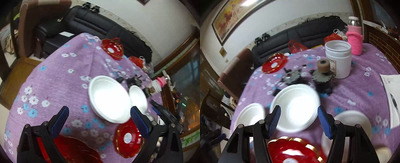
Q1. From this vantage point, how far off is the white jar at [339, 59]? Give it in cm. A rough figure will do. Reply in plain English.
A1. It's 18 cm away.

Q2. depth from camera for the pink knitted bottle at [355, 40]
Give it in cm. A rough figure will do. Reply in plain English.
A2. Approximately 21 cm.

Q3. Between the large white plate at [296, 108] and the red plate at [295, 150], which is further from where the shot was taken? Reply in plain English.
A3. Probably the large white plate.

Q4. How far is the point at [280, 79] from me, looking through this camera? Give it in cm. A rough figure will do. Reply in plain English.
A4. I'd estimate 34 cm.

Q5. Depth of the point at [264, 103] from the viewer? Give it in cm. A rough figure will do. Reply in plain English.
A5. Around 28 cm.

